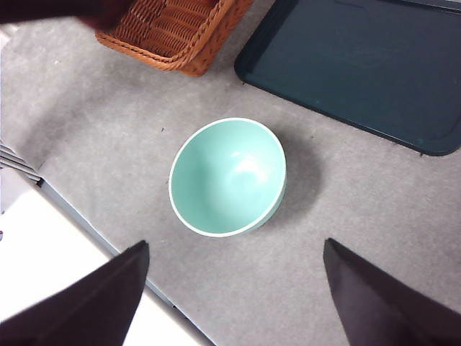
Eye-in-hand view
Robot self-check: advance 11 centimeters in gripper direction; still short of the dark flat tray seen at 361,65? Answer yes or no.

yes

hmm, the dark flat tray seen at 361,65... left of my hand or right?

With the gripper as reference, the dark flat tray seen at 361,65 sits to the right.

